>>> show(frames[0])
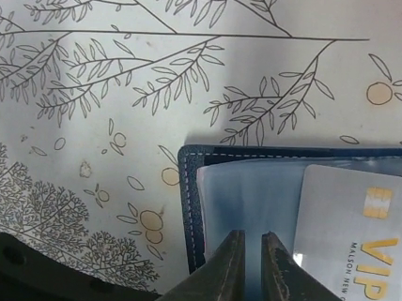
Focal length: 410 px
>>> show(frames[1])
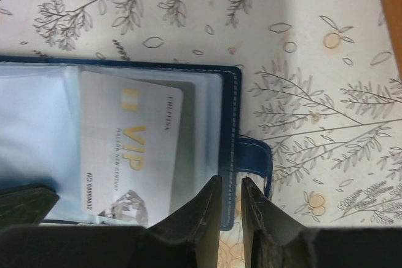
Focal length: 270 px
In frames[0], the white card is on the right.
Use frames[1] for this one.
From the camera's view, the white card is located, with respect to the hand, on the left.
